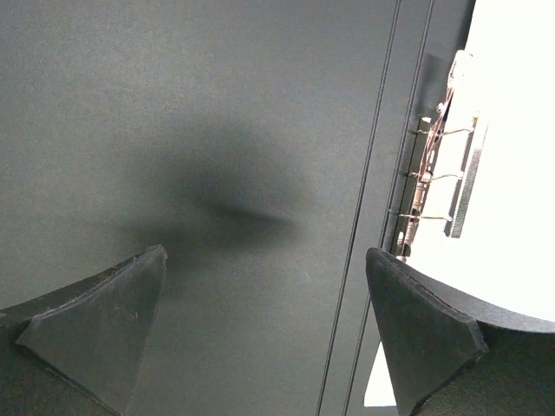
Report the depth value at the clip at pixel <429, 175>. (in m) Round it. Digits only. 0.19
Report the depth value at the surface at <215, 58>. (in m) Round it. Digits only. 0.16
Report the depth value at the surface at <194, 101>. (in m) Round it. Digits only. 0.16
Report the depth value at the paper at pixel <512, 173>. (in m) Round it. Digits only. 0.22
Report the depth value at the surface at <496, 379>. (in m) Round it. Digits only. 0.06
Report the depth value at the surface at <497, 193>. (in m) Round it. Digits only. 0.22
